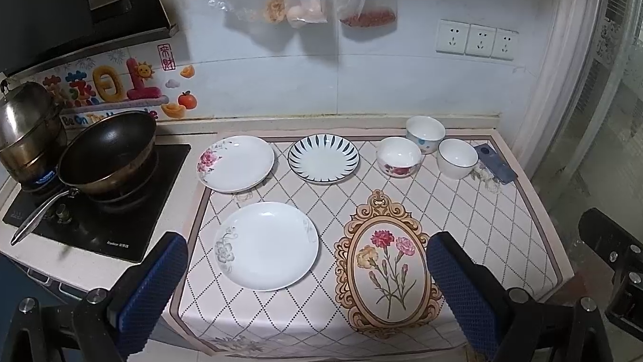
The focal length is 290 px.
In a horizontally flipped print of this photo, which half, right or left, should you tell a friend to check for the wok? right
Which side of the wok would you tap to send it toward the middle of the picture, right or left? left
